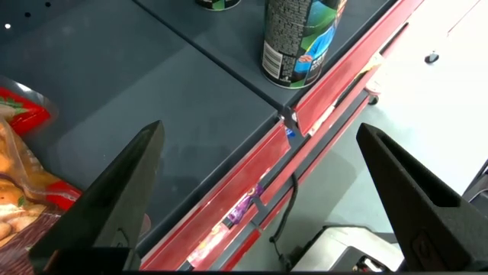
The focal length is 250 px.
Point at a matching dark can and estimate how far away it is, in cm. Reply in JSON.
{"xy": [302, 20], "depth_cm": 19.6}
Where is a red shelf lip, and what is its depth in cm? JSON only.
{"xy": [316, 101], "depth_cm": 27.7}
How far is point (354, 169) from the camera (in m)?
1.195
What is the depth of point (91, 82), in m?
0.270
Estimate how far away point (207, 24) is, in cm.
31.1
